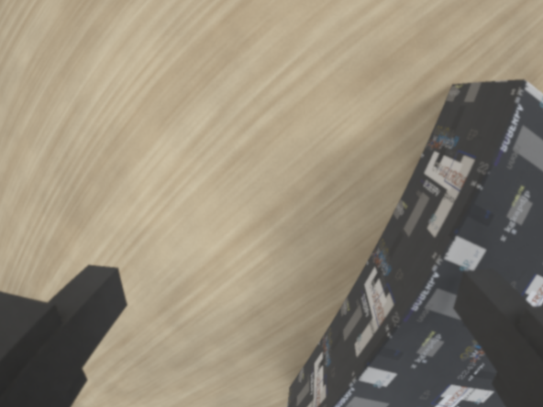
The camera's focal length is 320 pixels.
What's the range from the camera to point x=437, y=249? Round it.
0.09m
I'd like the distance from the camera to point x=119, y=208. Round it.
0.16m
depth from camera for the box seen at x=451, y=219
Round it.
0.09m
Is point x=76, y=60 nearer to the camera than point x=256, y=397, or the other way round?
Point x=76, y=60
